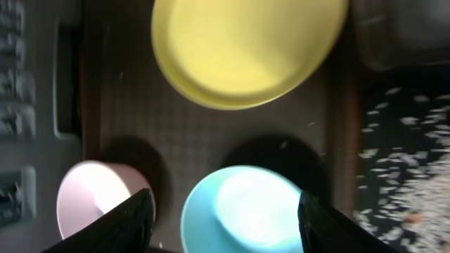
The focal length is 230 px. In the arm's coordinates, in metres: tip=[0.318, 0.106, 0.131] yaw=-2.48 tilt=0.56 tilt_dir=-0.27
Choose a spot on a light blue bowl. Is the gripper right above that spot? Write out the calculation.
Light blue bowl: at (211, 235)
Spot straight below the gripper: (271, 163)
Gap right in the image ≈ -0.056 m
Gap up in the image ≈ -0.075 m
Image right, in the arm's axes = (cos(yaw), sin(yaw)) = (cos(-2.48), sin(-2.48)) = (-0.789, -0.614)
Image up, in the arm's axes = (-sin(yaw), cos(yaw)) = (0.614, -0.789)
Move = gap right × image right + gap up × image up = -0.056 × (-0.789, -0.614) + (-0.075) × (0.614, -0.789) = (-0.002, 0.094) m
Goal = tip + move = (0.318, 0.106) + (-0.002, 0.094) = (0.316, 0.200) m
Length of the move = √((-0.002)² + 0.094²) = 0.094 m
Lined up (within 0.02 m)? 0.094 ≥ 0.02, so no
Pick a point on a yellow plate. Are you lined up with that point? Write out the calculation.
Yellow plate: at (241, 48)
Spot straight below the gripper: (271, 163)
Gap right in the image ≈ -0.030 m
Gap up in the image ≈ 0.113 m
Image right, in the arm's axes = (cos(yaw), sin(yaw)) = (cos(-2.48), sin(-2.48)) = (-0.789, -0.614)
Image up, in the arm's axes = (-sin(yaw), cos(yaw)) = (0.614, -0.789)
Move = gap right × image right + gap up × image up = -0.030 × (-0.789, -0.614) + 0.113 × (0.614, -0.789) = (0.093, -0.071) m
Goal = tip + move = (0.318, 0.106) + (0.093, -0.071) = (0.411, 0.035) m
Length of the move = √(0.093² + (-0.071)²) = 0.117 m
Lined up (within 0.02 m)? 0.117 ≥ 0.02, so no
